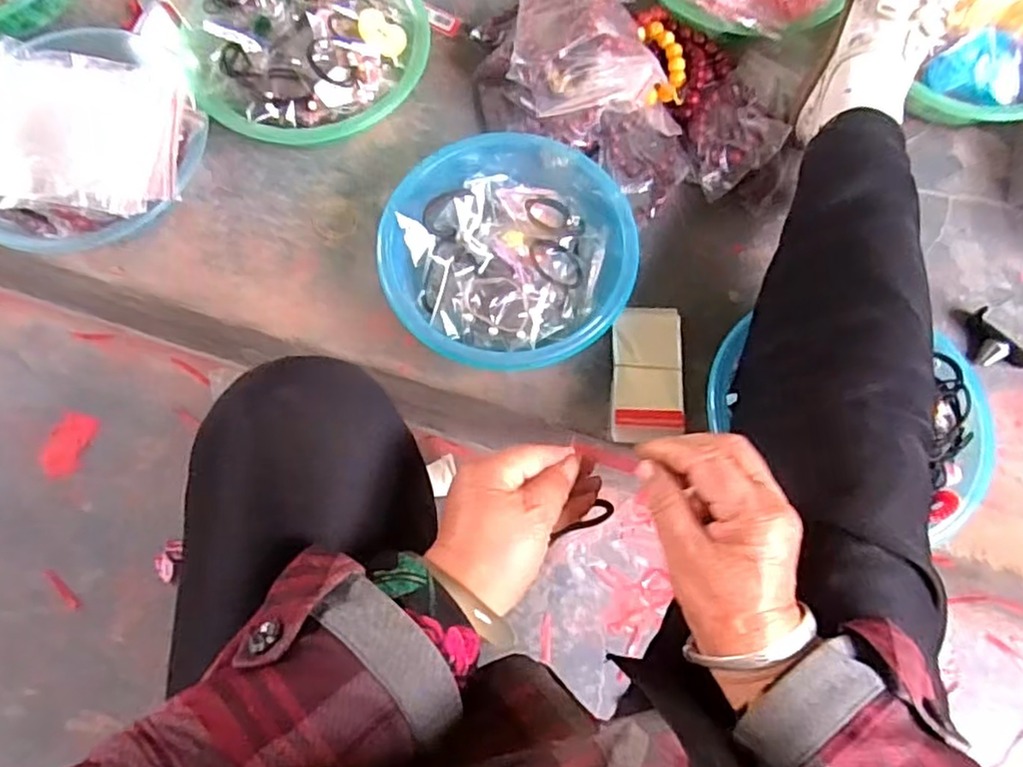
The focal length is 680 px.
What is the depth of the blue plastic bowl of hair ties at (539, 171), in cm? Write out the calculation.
Opposite edges: (375, 251), (640, 251)
True span ≈ 24.4 cm
Apparent span = 640 − 375 = 265 px
Depth = focal length × true span ÷ apparent span = 680 × 24.4 ÷ 265 = 62.6 cm
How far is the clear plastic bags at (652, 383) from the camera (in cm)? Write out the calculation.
Opposite edges: (644, 307), (644, 442)
True span ≈ 12.4 cm
Apparent span = 442 − 307 = 135 px
Depth = focal length × true span ÷ apparent span = 680 × 12.4 ÷ 135 = 62.5 cm
